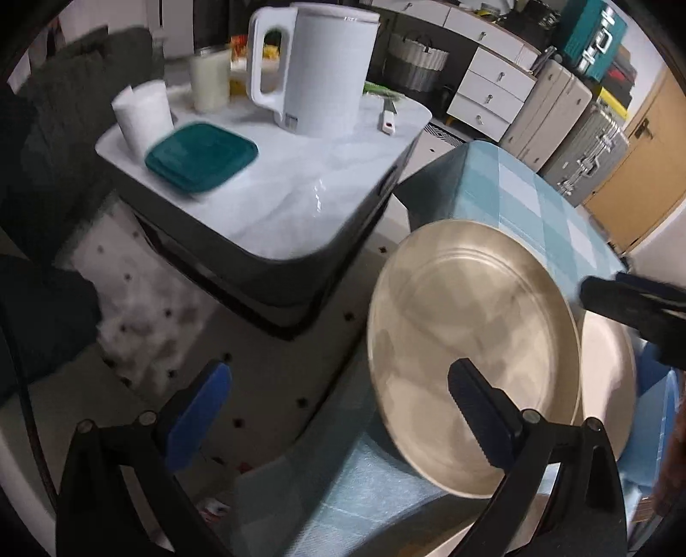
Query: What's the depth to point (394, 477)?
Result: Approx. 11.4 cm
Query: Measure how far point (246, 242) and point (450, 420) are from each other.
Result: Approx. 23.7 cm
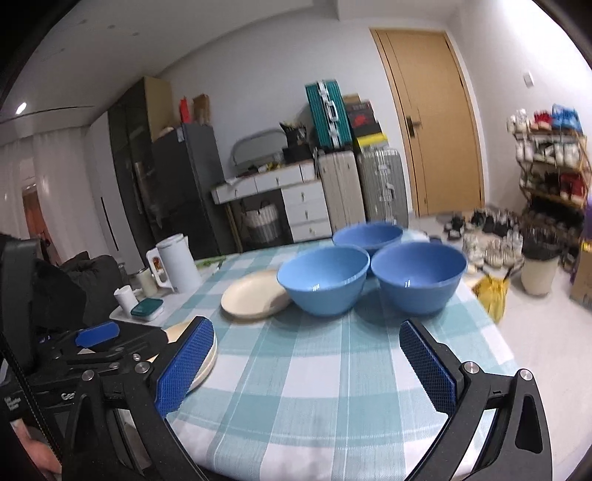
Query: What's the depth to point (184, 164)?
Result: Approx. 167.6 cm
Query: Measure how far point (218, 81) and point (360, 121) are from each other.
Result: Approx. 158.0 cm
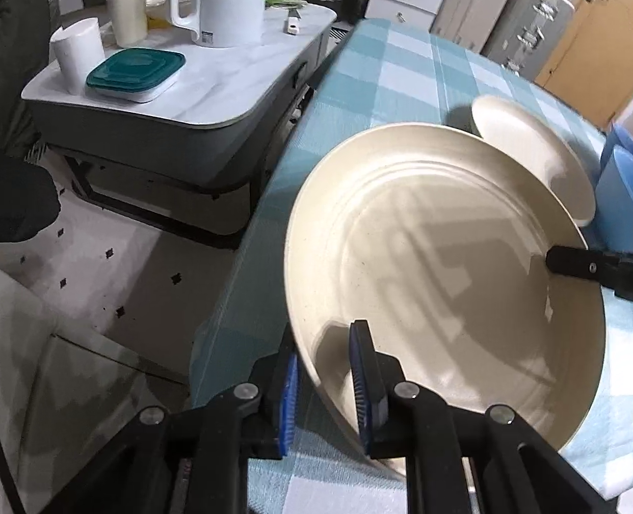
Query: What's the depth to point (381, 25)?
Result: Approx. 39.7 cm
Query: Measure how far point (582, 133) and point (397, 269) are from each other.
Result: Approx. 57.0 cm
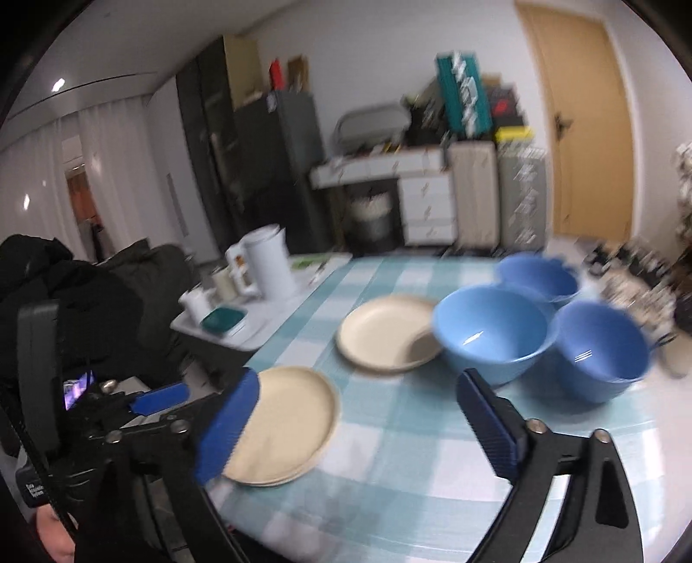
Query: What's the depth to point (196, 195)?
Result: Approx. 217.7 cm
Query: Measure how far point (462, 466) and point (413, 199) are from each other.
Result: Approx. 158.5 cm
